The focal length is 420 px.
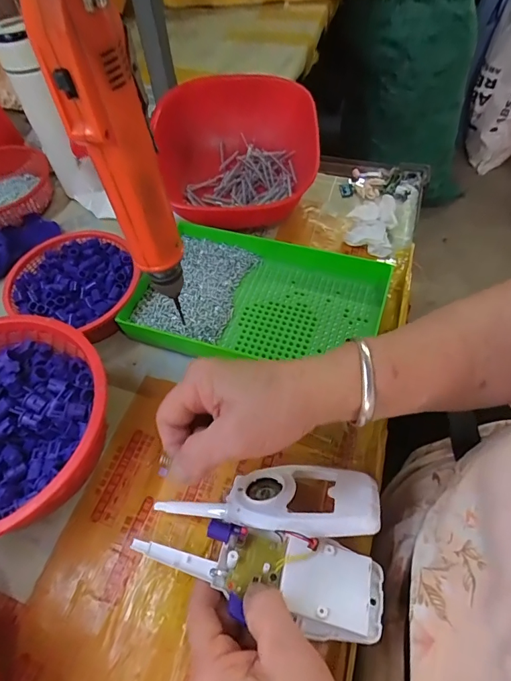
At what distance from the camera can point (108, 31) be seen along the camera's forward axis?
6.96 inches

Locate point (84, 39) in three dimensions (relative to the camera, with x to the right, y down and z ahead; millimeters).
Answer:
(-69, -122, 170)

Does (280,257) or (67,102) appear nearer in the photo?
(67,102)

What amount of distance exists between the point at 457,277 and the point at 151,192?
127.6cm

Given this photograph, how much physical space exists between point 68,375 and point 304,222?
322 mm

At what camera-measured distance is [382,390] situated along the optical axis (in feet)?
0.901

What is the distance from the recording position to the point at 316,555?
11.05 inches

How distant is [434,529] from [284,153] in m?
0.454

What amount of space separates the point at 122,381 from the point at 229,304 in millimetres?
131

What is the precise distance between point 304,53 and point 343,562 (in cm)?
91.5

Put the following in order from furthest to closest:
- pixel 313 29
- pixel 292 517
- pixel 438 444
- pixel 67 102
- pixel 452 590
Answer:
pixel 313 29
pixel 438 444
pixel 292 517
pixel 452 590
pixel 67 102

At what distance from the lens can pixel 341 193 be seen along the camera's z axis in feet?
1.791

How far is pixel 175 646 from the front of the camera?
0.937 feet

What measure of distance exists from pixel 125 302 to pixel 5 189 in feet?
1.017

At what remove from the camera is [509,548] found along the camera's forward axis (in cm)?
20.2

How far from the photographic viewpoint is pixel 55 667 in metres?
0.287

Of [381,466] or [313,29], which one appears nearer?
[381,466]

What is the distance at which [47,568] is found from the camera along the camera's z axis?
32.3 centimetres

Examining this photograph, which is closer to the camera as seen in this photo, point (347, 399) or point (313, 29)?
point (347, 399)

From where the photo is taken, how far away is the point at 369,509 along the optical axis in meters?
0.288

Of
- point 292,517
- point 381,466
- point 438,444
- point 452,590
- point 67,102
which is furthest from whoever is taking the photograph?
point 438,444

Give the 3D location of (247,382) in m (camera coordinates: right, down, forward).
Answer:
(-0.005, 0.025, 0.252)

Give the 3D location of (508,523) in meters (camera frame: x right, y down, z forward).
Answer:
(0.125, 0.090, 0.206)
